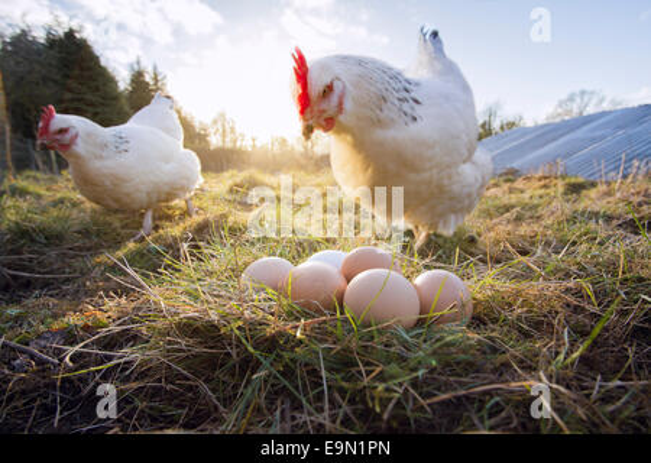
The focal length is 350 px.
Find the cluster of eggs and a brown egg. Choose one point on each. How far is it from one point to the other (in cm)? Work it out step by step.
Cluster of eggs: at (365, 287), depth: about 24.1 cm
Brown egg: at (382, 298), depth: about 23.4 cm
Difference in the image plane: about 1.3 cm
Depth difference = 24.1 - 23.4 = 0.7 cm
Distance = sqrt(difference in the image plane^2 + depth difference^2) = sqrt(1.3^2 + 0.7^2) = 1.5 cm
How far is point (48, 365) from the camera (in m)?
0.232
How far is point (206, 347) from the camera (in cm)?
22.8
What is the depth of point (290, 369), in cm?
21.3
